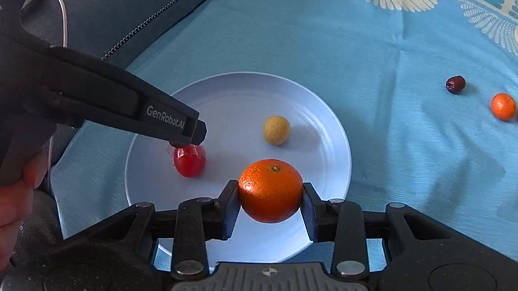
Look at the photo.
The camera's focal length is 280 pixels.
Is it left or right that the dark date needs to move in order to be horizontally centred in the image?
[A] left
[B] right
Answer: [A] left
From the camera's view, to reach the dark date, which way must the mandarin travel horizontally?
[A] left
[B] right
Answer: [B] right
If a person carried the mandarin to the dark date, would they be moving it farther from the camera or closer to the camera?
[A] closer
[B] farther
Answer: [B] farther
To reach the dark date in this image, which way should the mandarin go vertically?
[A] down
[B] up
Answer: [B] up
Given a 6.6 centimetres finger opening, is the mandarin narrow enough?
[A] No
[B] Yes
Answer: [B] Yes
